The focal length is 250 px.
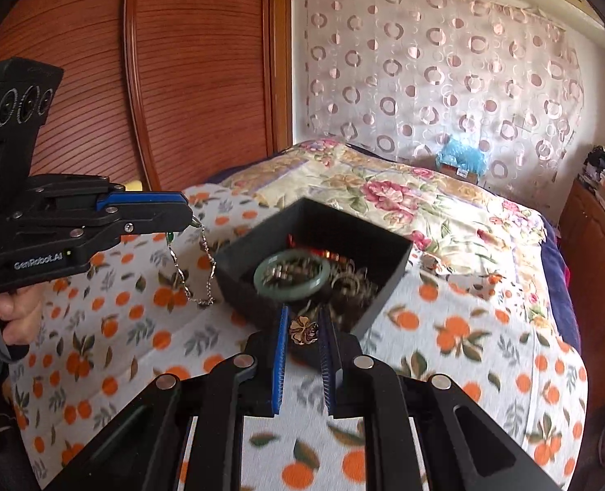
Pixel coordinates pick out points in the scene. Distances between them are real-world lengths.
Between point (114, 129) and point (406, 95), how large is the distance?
1.834 m

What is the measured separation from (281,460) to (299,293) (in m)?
0.133

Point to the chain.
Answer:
[190, 270]

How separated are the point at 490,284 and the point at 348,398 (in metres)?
0.582

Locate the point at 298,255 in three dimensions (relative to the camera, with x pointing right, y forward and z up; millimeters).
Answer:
(-4, 261, -11)

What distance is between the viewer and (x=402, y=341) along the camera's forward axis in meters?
0.196

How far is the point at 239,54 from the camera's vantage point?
87.3cm

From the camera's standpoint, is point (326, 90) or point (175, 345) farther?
point (326, 90)

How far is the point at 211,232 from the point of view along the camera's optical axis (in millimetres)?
321

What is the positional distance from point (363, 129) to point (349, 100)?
0.890 ft

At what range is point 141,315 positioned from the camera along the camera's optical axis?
21.7cm

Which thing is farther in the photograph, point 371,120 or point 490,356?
point 371,120

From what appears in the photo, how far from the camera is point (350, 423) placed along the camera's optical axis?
14.5cm

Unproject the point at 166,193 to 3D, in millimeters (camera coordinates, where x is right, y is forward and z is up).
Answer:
(-83, 135, 32)

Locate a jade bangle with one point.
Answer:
(292, 278)

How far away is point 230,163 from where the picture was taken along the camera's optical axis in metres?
1.130

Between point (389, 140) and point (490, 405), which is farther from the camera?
point (389, 140)

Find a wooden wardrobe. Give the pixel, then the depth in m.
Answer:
(161, 77), 0.649 m

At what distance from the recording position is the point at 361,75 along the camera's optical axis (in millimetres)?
1612

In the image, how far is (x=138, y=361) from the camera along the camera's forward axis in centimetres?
17.7

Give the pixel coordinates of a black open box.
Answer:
(390,270)
